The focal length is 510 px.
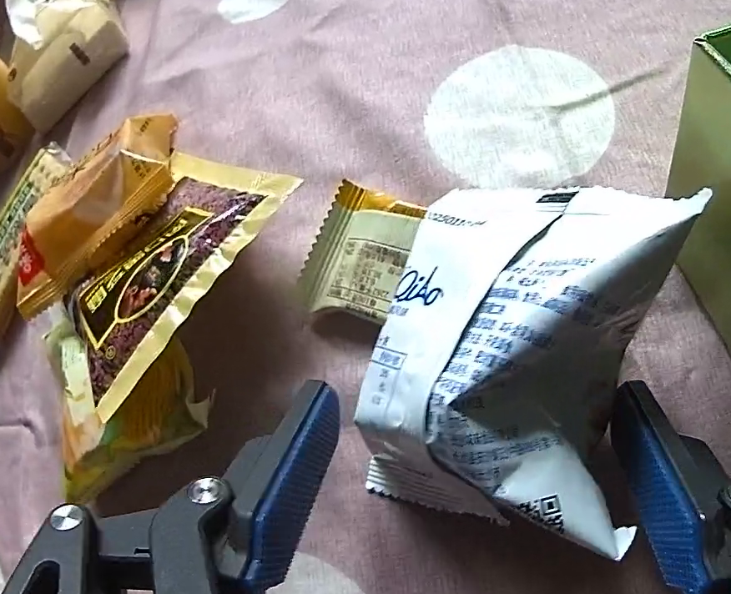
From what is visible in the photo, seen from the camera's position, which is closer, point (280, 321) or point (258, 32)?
point (280, 321)

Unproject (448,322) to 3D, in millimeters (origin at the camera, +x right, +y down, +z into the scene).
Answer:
(16, 5, 100)

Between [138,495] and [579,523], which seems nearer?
[579,523]

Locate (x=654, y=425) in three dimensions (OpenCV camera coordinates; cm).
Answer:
(5.6, 2.7, 8.8)

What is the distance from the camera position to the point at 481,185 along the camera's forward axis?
0.514 ft

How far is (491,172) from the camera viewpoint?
0.158 meters

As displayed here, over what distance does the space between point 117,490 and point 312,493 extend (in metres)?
0.108

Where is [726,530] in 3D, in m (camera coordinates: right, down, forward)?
(0.056, 0.040, 0.062)

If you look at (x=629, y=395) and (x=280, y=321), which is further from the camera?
(x=280, y=321)

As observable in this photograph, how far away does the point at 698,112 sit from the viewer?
0.079m

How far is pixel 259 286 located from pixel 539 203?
0.102m

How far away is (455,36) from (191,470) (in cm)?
19.2

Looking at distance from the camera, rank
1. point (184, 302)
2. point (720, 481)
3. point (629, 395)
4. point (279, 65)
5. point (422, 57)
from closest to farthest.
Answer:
point (720, 481) < point (629, 395) < point (184, 302) < point (422, 57) < point (279, 65)

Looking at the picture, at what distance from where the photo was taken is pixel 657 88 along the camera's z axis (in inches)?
5.79

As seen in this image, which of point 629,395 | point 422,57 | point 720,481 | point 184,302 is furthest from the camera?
point 422,57

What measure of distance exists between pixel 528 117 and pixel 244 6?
19.4cm

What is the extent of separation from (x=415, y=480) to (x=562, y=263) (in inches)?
2.35

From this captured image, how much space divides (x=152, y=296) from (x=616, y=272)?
0.122m

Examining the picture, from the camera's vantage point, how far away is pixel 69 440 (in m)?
0.157

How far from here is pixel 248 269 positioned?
0.180 m

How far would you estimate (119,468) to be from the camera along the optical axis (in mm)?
161

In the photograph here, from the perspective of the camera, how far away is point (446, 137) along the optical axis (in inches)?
6.68

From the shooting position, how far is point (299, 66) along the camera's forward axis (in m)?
0.217
